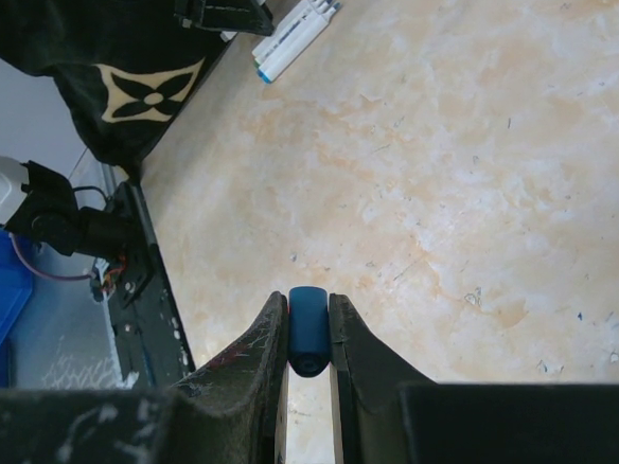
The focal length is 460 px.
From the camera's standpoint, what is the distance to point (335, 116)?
16.50 inches

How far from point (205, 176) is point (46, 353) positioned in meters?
0.43

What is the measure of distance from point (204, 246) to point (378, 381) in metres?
0.46

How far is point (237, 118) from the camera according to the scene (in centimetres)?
53.2

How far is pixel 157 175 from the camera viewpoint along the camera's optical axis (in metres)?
0.64

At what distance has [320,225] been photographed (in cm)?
39.6

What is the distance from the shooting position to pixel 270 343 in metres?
0.10

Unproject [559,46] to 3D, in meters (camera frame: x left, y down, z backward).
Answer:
(-0.161, -0.120, -0.289)

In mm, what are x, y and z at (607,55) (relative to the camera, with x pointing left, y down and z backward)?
(-179, -106, -266)

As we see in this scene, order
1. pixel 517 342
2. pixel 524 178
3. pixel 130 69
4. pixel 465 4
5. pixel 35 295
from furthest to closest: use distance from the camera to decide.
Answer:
pixel 35 295, pixel 130 69, pixel 465 4, pixel 524 178, pixel 517 342

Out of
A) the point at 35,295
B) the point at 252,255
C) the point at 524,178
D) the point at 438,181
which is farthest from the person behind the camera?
the point at 35,295

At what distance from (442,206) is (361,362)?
249 millimetres

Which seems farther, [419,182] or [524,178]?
[419,182]

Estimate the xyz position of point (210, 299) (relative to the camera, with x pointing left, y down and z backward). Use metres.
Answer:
(0.103, 0.070, -0.480)

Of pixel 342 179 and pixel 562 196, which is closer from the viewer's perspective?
pixel 562 196

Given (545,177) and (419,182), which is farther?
(419,182)

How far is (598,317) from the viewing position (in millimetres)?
236

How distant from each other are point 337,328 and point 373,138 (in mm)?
291

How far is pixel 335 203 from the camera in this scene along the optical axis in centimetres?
39.0

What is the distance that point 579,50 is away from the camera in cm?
27.9

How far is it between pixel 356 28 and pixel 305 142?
0.12m

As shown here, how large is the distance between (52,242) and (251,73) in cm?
30.6

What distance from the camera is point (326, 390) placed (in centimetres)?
34.7
